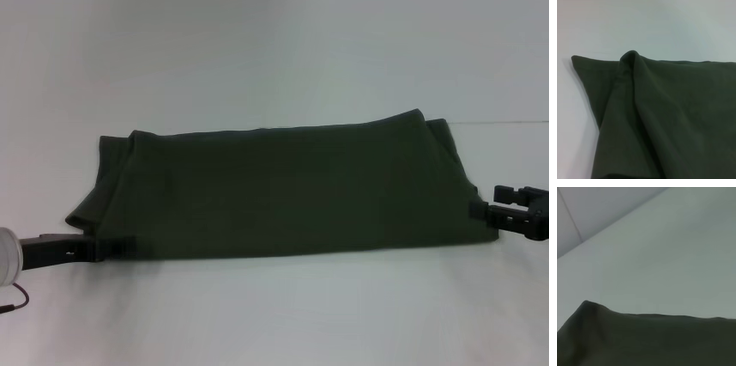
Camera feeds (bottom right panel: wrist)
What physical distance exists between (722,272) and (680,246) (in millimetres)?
176

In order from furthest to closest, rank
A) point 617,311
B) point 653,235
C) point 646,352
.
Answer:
point 653,235 → point 617,311 → point 646,352

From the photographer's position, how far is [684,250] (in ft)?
2.540

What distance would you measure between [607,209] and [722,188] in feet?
0.938

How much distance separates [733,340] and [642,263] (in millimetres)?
353

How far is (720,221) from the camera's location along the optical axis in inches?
33.06

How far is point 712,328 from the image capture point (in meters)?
0.510

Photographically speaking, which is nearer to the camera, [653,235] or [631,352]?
[631,352]

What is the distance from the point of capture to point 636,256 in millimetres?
842

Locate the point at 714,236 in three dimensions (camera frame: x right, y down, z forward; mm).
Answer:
(118, -69, 780)

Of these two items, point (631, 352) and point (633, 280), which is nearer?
point (631, 352)

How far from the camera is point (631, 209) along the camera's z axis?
1170mm

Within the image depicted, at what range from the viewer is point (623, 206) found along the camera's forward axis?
3.791 ft

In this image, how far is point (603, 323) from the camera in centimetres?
60.5

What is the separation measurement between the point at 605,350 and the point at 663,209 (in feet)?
1.905

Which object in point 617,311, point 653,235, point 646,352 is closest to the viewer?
point 646,352

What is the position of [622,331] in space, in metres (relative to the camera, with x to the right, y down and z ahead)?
(-0.031, 0.070, 0.585)

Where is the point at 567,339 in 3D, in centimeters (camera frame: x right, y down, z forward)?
(-10.0, 8.0, 59.1)

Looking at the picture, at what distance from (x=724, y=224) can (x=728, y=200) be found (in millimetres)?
147

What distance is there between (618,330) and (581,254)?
428 mm

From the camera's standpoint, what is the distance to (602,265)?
0.871m

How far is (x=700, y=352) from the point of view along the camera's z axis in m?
0.476
